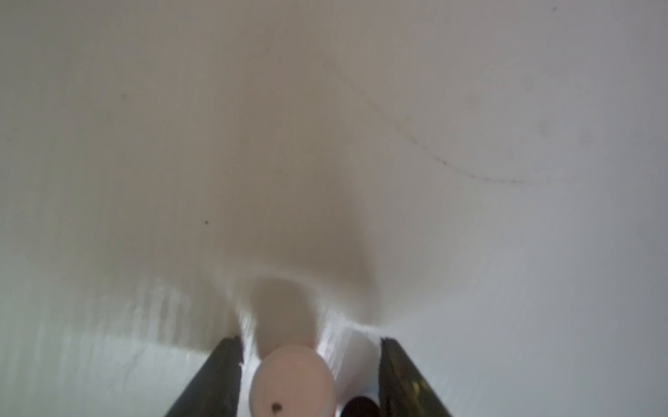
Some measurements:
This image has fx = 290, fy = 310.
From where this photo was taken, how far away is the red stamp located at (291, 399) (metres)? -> ~0.087 metres
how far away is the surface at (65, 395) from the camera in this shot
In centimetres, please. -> ~8.7 centimetres
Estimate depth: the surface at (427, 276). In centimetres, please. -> ~10.8 centimetres
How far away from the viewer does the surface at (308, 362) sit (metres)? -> ~0.095 metres
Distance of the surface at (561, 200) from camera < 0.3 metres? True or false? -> true
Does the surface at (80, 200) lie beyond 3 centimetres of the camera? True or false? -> true
